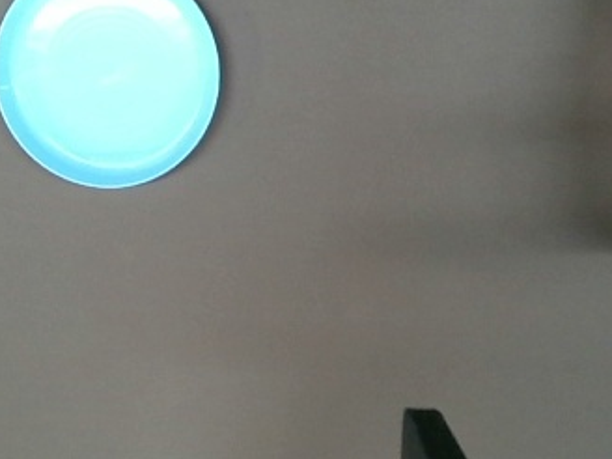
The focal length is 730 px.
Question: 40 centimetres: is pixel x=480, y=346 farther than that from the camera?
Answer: yes

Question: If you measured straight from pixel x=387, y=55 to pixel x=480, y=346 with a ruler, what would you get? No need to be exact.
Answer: Best guess: 26 centimetres.

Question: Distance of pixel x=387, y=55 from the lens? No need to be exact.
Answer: About 58 centimetres from the camera.

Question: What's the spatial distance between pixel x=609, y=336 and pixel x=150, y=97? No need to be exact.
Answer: Looks like 44 centimetres.

